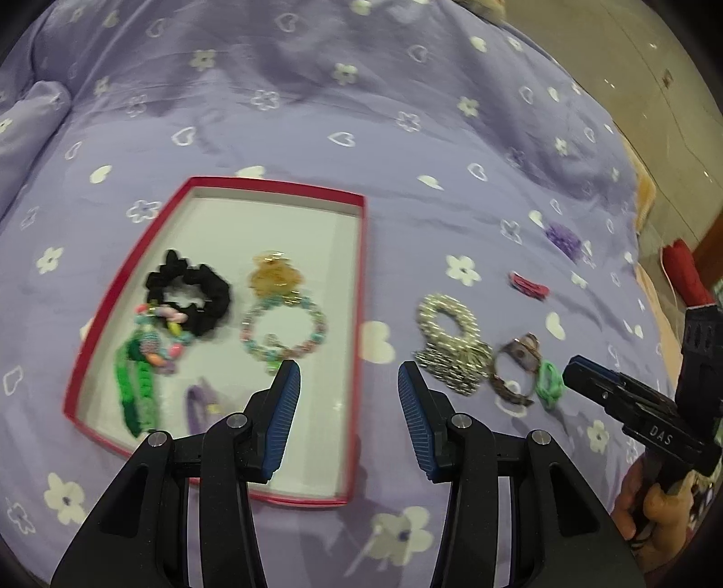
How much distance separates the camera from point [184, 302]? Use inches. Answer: 8.3 inches
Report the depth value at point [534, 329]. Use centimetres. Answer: 27.0 centimetres
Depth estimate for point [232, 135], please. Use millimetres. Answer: 329 millimetres
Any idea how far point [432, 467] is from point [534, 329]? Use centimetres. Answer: 28.1 centimetres
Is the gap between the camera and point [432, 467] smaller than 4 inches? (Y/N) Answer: Y
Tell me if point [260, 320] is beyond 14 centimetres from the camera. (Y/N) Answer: Y
